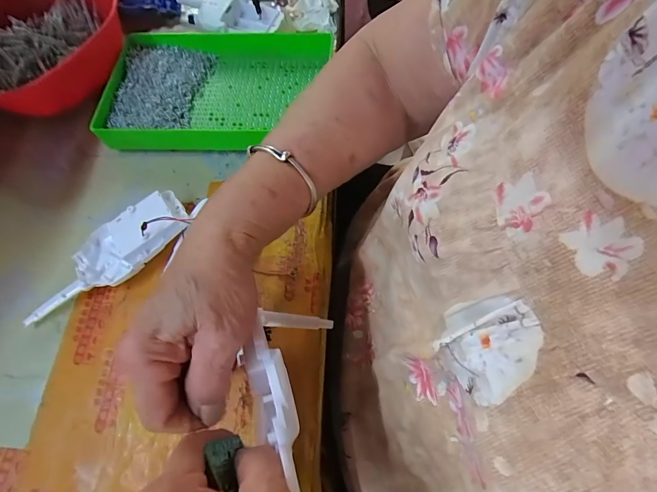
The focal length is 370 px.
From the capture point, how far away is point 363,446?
0.963ft

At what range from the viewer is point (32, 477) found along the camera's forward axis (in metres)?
0.282

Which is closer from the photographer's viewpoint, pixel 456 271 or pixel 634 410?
pixel 634 410

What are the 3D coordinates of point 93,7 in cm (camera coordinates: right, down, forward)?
(-27.7, -28.1, 43.7)

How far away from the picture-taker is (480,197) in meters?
0.186

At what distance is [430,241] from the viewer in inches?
8.47

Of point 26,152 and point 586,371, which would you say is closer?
point 586,371

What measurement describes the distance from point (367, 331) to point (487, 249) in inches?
6.19

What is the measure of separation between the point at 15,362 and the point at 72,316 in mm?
55

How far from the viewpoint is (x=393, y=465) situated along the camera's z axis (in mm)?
274

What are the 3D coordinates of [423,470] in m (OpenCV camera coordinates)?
(0.065, 0.154, 0.254)

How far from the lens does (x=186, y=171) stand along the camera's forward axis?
1.299ft

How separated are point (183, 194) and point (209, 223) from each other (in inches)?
6.98

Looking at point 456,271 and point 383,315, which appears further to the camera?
point 383,315

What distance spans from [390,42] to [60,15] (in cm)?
39.5

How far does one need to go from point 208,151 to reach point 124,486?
12.02 inches

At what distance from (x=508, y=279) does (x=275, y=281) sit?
21.0 cm

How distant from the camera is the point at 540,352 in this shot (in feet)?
0.528

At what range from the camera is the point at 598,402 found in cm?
14.0

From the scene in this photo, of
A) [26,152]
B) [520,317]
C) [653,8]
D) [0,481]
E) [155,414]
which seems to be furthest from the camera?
[26,152]

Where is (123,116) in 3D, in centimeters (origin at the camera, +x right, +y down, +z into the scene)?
(-21.9, -13.8, 39.6)

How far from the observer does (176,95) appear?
41.1 centimetres

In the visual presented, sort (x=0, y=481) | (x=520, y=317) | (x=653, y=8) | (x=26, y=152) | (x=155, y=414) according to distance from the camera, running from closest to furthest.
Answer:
(x=653, y=8) < (x=520, y=317) < (x=155, y=414) < (x=0, y=481) < (x=26, y=152)
